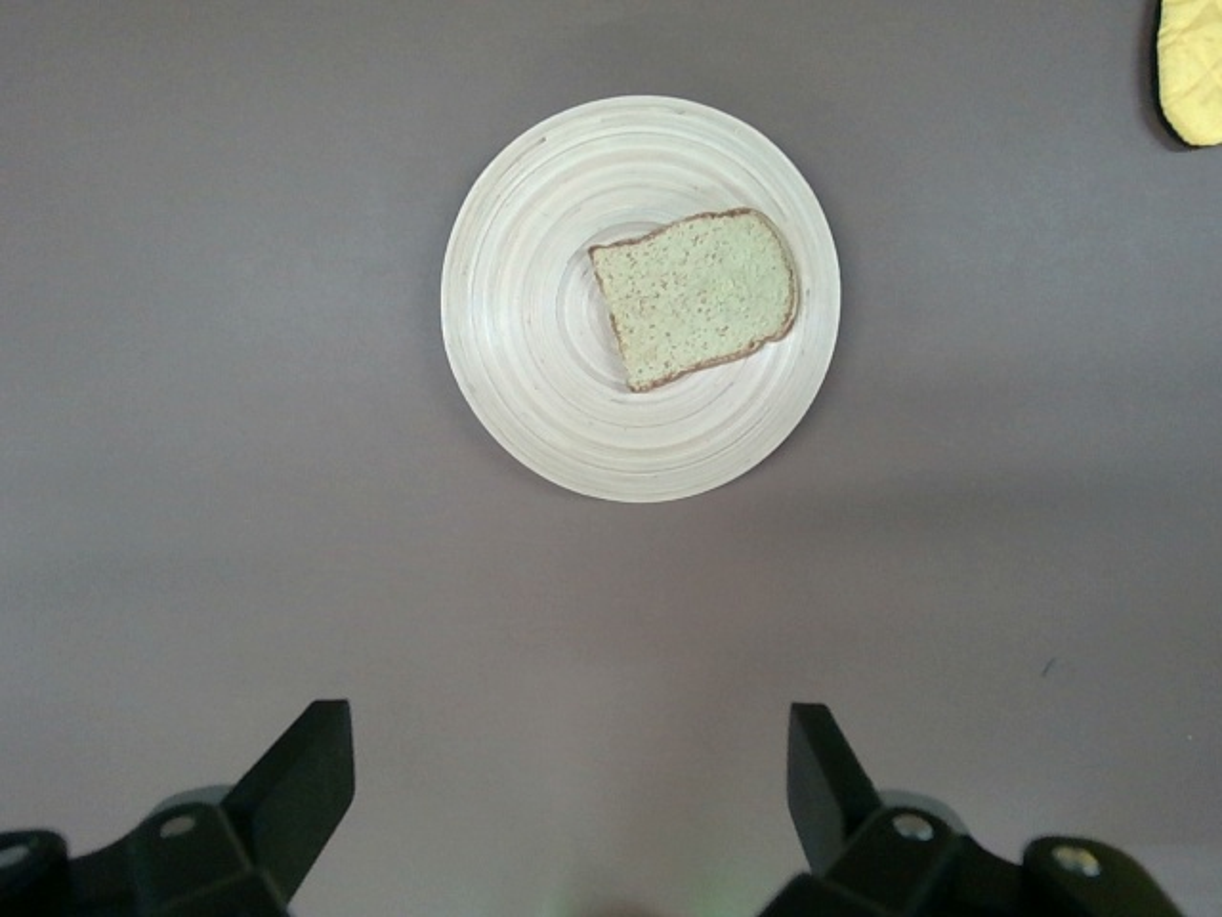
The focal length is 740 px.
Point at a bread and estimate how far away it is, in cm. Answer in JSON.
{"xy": [697, 291], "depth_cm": 56.6}
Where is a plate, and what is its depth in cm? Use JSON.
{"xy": [608, 170], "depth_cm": 56.1}
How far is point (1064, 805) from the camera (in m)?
0.651
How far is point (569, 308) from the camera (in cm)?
59.6
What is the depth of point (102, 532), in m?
0.662
